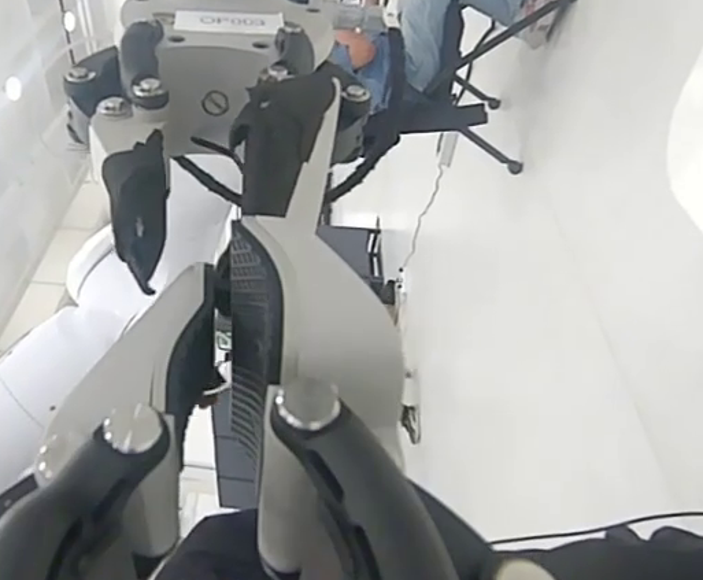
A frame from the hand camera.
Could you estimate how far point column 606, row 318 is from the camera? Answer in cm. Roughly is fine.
About 191 cm from the camera.
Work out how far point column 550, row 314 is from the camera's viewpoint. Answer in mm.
Looks like 2248 mm.
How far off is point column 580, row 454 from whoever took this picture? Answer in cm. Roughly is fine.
It's about 198 cm away.
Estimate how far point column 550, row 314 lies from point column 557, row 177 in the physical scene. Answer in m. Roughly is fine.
Straight line: 0.47 m.
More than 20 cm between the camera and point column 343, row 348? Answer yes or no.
No
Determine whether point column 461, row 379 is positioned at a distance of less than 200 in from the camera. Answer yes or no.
Yes
